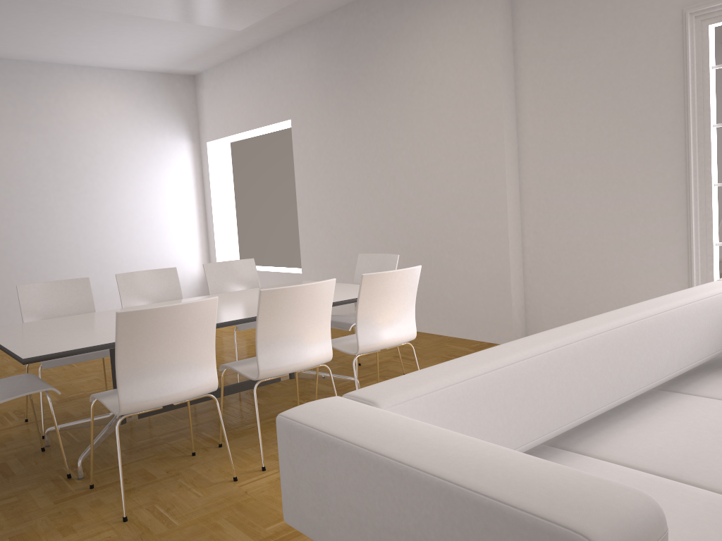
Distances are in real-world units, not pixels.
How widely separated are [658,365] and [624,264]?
282cm

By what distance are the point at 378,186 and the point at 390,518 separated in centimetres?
566

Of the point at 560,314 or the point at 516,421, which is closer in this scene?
the point at 516,421

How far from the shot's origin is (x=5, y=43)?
7.36 metres

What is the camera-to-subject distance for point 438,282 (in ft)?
20.1

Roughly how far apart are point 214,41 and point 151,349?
6.03 meters

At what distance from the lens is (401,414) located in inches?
57.0

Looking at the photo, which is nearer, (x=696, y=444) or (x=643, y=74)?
(x=696, y=444)

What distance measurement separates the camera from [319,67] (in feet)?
23.7

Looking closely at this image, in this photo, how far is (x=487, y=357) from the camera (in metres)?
1.75

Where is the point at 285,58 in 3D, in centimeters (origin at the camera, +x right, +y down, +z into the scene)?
(-93, -247, 773)

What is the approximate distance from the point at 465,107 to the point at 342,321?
7.77ft

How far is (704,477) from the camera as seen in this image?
1660mm

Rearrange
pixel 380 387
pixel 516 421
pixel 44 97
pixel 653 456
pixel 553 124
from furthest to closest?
pixel 44 97
pixel 553 124
pixel 653 456
pixel 516 421
pixel 380 387

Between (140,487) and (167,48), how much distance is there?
21.0ft

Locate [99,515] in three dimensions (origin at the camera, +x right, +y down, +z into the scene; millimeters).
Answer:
(-1172, 1158, 2804)

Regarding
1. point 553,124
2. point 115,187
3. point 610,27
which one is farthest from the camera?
point 115,187

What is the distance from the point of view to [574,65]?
498cm

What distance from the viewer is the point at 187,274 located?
9649mm

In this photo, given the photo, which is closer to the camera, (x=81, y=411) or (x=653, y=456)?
(x=653, y=456)

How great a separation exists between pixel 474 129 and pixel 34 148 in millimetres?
5949

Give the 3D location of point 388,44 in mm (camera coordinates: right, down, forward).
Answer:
(275, -2161, 6323)

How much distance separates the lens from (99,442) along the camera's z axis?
3411 mm
